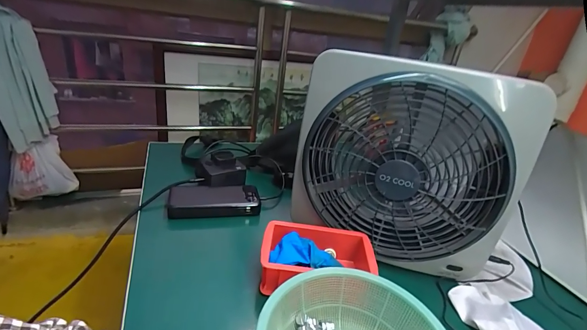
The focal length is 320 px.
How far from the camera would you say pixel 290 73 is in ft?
6.237

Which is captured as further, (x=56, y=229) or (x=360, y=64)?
(x=56, y=229)

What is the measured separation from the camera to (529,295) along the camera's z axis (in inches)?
18.47

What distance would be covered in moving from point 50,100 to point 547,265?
1.783m

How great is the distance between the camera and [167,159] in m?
0.829

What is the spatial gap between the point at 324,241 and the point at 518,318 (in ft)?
0.879

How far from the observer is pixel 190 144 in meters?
0.788

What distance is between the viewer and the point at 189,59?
170.6 cm

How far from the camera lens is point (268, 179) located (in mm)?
723

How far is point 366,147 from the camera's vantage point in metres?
0.428

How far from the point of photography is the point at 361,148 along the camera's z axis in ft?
1.413

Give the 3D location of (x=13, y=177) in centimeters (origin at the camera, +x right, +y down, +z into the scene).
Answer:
(-126.4, 5.8, 142.8)

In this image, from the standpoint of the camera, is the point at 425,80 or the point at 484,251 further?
the point at 484,251

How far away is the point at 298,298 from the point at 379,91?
0.275 metres

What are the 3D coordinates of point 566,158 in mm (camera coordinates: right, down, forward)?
(417, -10, 482)

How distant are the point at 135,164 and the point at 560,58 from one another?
2.620m

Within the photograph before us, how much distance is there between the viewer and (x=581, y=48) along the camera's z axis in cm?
187.0

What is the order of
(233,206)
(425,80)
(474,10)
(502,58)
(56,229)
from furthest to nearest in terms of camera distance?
1. (502,58)
2. (474,10)
3. (56,229)
4. (233,206)
5. (425,80)

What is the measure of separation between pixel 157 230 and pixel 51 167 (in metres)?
1.245

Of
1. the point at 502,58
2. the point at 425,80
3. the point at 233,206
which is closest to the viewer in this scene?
the point at 425,80

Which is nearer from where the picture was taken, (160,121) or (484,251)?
(484,251)

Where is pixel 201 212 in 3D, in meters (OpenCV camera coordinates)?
(-0.157, 0.081, 0.540)

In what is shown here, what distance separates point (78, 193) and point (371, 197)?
5.647 feet
